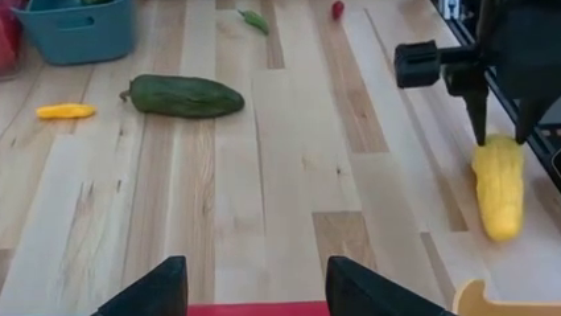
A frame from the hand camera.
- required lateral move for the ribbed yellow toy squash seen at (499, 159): Right.
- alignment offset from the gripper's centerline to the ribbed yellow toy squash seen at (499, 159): 237 mm to the right / 35 mm down.
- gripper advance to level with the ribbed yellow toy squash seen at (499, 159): 269 mm.
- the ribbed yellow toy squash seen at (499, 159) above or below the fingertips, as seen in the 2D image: Above.
